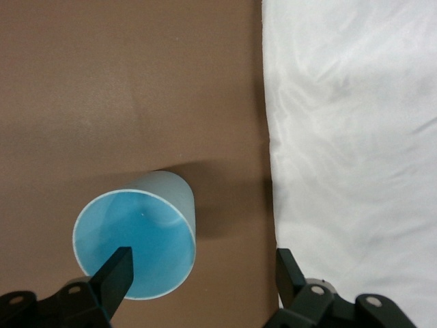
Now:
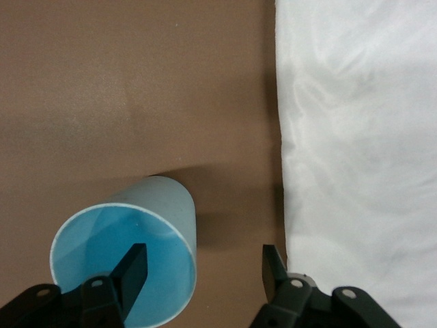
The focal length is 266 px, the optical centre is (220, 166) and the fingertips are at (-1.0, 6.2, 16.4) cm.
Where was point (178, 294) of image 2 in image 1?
[180, 269]
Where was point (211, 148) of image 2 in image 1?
[208, 146]
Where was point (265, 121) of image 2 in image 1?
[255, 121]
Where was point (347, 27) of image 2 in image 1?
[324, 41]
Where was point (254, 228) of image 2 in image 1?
[246, 217]
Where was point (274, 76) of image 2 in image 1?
[262, 83]
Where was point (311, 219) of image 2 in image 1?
[297, 207]
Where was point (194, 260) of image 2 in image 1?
[194, 242]
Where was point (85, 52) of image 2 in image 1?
[97, 62]
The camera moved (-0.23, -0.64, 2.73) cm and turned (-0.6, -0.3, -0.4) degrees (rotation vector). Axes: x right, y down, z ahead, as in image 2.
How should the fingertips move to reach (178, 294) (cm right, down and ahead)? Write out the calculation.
Same point in image 1: (180, 269)
Lens distortion: small
Corrected for the turn = (180, 269) rotated by (0.6, 0.3, 0.4) degrees = (181, 265)
Parallax in y = 265 - 294 = -29 px
Pixels from centre = 265 - 166 = 99 px
Depth = (focal length * move down - pixels from centre * move ahead) / parallax = (266 * (-0.64) - 99 * 2.73) / (-29) = (-170.24 - 270.27) / (-29) = -440.51 / (-29) = 15.2 cm
Right of the camera = (x - centre x) * depth / focal length = (178 - 220) * 15.2 / 266 = -2.4 cm
Down from the camera = (y - centre y) * depth / focal length = (294 - 166) * 15.2 / 266 = 7.3 cm
Offset = (right, down, depth) - fingertips = (-2.4, 7.3, 15.2) - (-1.0, 6.2, 16.4) = (-1.4, 1.1, -1.2) cm
Would closing now pinch that exact spot? yes
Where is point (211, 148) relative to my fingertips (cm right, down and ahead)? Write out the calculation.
Same point in image 1: (208, 146)
Lens distortion: small
Corrected for the turn = (208, 146) rotated by (0.6, 0.3, 0.4) degrees = (210, 143)
Parallax in y = 143 - 148 = -5 px, too small to triangulate
Depth ≈ 20.3 cm
Right of the camera = (x - centre x) * depth / focal length = (211 - 220) * 20.3 / 266 = -0.7 cm
Down from the camera = (y - centre y) * depth / focal length = (148 - 166) * 20.3 / 266 = -1.4 cm
Offset = (right, down, depth) - fingertips = (-0.7, -1.4, 20.3) - (-1.0, 6.2, 16.4) = (0.3, -7.6, 3.9) cm
Would closing now pinch that exact spot? no
